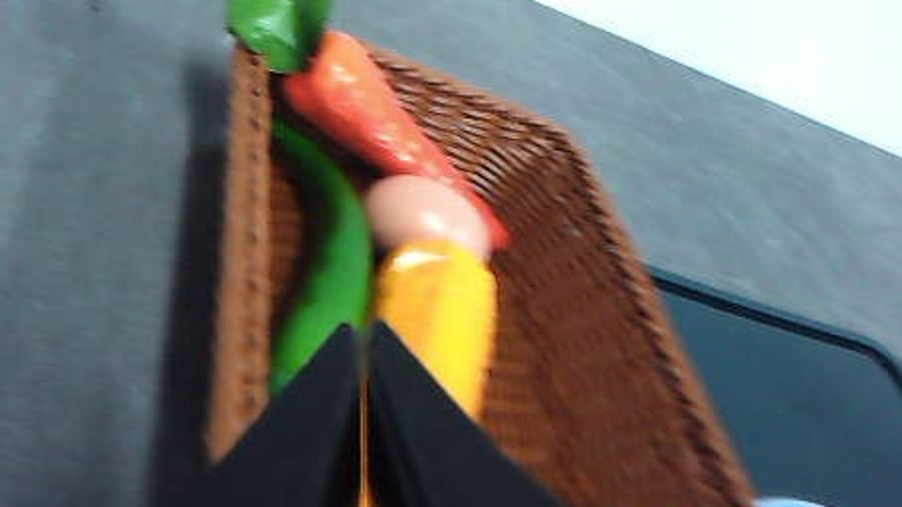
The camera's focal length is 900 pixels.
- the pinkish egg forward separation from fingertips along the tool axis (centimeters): 24.4
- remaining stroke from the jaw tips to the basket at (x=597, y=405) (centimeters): 20.1
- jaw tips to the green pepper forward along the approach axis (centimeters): 17.6
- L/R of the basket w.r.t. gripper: right
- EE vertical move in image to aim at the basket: down
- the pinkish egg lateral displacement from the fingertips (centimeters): right 1.8
